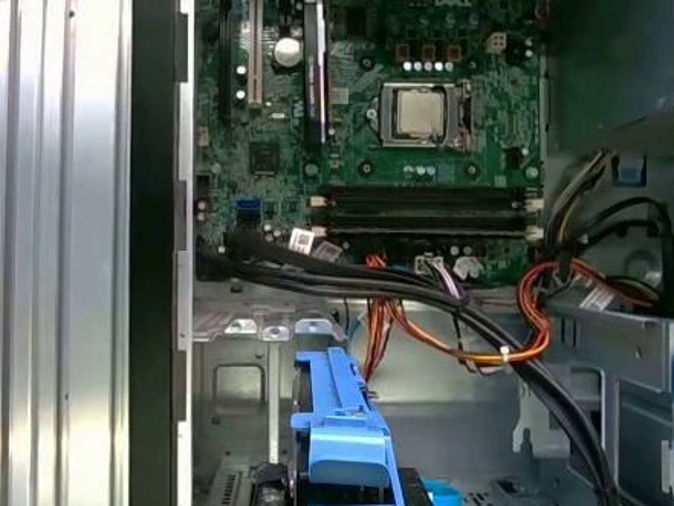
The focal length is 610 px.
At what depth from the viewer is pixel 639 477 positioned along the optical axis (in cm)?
31.9

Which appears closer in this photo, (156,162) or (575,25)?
(156,162)

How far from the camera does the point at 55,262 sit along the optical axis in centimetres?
42.5

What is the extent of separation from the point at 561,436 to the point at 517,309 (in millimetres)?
88

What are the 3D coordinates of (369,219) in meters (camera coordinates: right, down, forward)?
(0.022, -0.023, 0.417)

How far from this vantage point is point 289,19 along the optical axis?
420mm

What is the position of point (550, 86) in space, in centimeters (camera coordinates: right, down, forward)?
(15.4, -12.0, 44.3)

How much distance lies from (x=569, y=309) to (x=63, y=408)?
13.98 inches

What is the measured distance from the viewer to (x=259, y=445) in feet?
1.424

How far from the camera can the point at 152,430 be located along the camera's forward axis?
0.261 meters

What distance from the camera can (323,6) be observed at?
1.180 feet

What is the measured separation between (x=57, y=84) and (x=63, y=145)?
0.148ft

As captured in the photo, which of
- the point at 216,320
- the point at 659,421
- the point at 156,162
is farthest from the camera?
the point at 216,320

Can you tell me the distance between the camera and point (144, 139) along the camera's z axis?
10.28 inches

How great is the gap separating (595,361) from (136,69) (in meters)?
0.297

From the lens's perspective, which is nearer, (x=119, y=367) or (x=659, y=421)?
(x=659, y=421)

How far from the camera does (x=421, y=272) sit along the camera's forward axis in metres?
0.406

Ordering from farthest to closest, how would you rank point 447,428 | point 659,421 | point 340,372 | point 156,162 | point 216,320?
point 447,428, point 216,320, point 659,421, point 156,162, point 340,372

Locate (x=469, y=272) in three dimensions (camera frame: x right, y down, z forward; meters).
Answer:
(0.092, 0.014, 0.424)

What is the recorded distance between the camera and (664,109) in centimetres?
31.0

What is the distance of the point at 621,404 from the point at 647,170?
0.198 meters

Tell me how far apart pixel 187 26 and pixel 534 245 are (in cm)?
28.1

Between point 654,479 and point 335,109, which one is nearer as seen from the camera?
point 654,479
